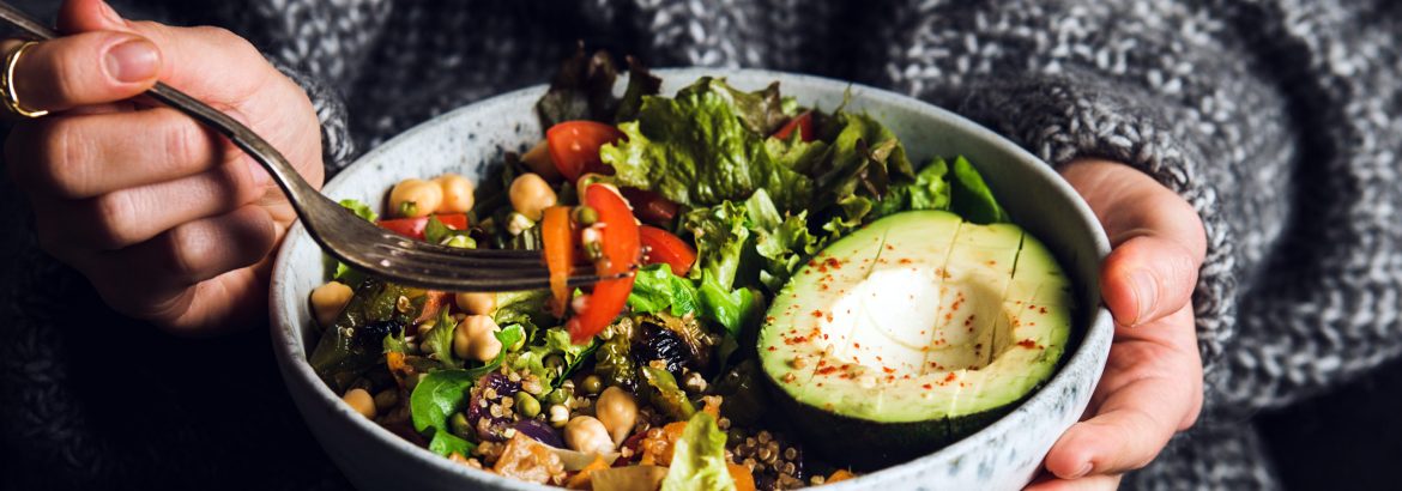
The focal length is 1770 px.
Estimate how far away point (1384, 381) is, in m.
0.684
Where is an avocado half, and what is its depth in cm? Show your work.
Pixel: (913, 334)
Opposite edges: (775, 391), (1064, 276)
Size in pixels = √((1064 - 775)² + (391 - 276)²) = 311 px
Physical size ≈ 8.6 cm
Depth = focal length · physical size / size in pixels = 1770 · 8.6 / 311 = 48.9 cm
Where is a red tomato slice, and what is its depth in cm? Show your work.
Pixel: (610, 264)
Opposite edges: (587, 340), (618, 195)
Size in pixels = √((618 - 587)² + (340 - 195)²) = 148 px
Physical size ≈ 3.9 cm
Depth = focal length · physical size / size in pixels = 1770 · 3.9 / 148 = 46.6 cm
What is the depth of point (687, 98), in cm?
54.7
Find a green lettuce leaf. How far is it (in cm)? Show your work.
Pixel: (706, 147)
Opposite edges: (608, 145), (809, 181)
Size in pixels = √((809 - 608)² + (181 - 145)²) = 204 px
Physical size ≈ 6.3 cm
Depth = focal length · physical size / size in pixels = 1770 · 6.3 / 204 = 54.7 cm
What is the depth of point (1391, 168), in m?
0.666
